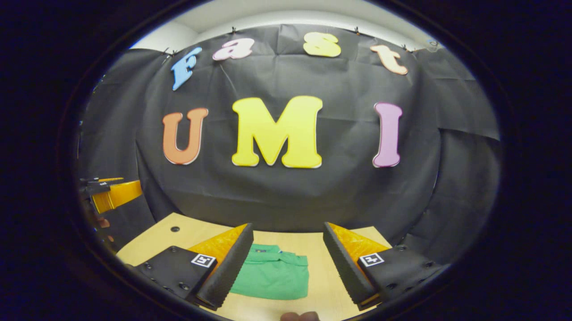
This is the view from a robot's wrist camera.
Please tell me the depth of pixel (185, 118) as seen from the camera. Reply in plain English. I'd say 51.8 centimetres.
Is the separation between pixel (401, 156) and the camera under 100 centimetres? yes
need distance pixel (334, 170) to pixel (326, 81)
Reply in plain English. 42.3 centimetres
